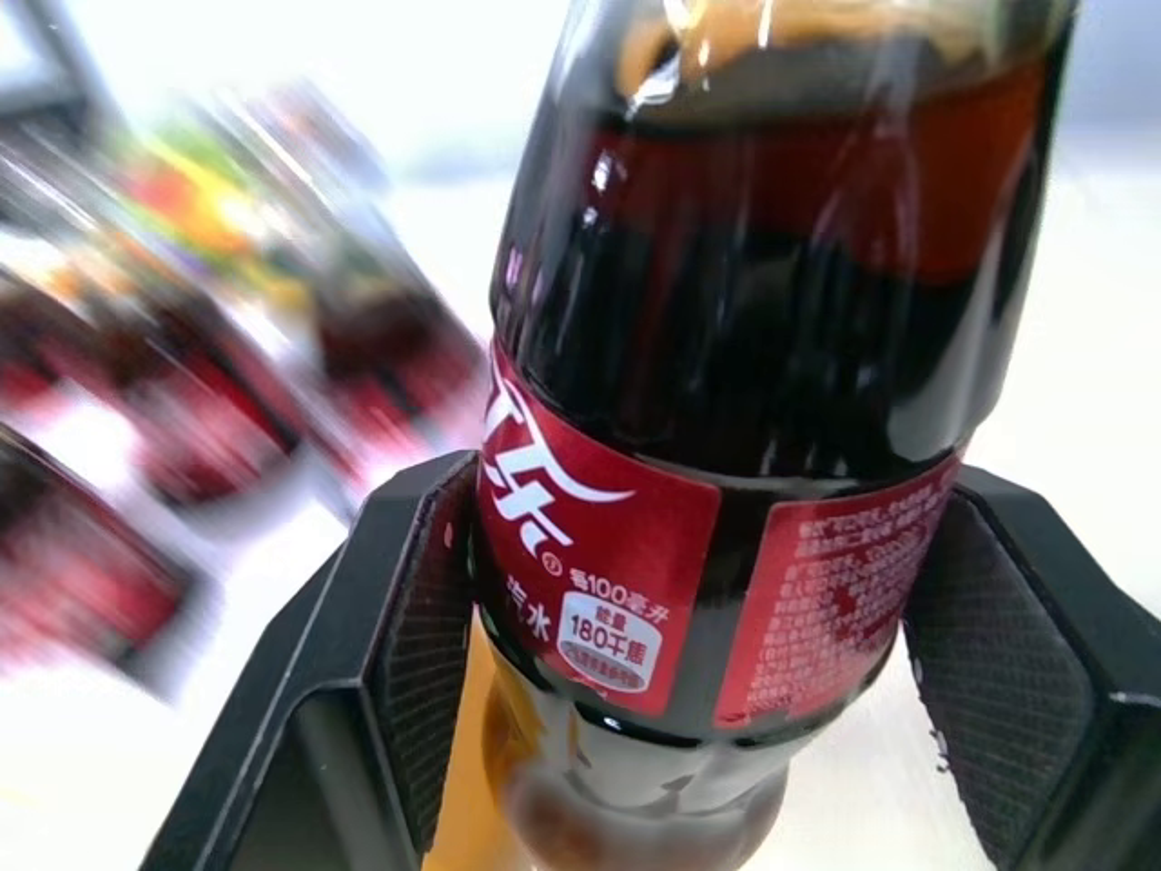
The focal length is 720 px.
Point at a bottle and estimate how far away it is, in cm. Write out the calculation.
Pixel: (722, 561)
Edge pixels: (493, 382), (958, 462)
Size in pixels = sqrt((958 - 493)^2 + (462 - 382)^2) = 472 px
Real size ≈ 4.2 cm
Depth = focal length * real size / size in pixels = 720 * 4.2 / 472 = 6.4 cm
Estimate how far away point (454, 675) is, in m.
0.077
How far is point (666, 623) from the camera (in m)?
0.062
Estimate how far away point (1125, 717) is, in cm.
5.5
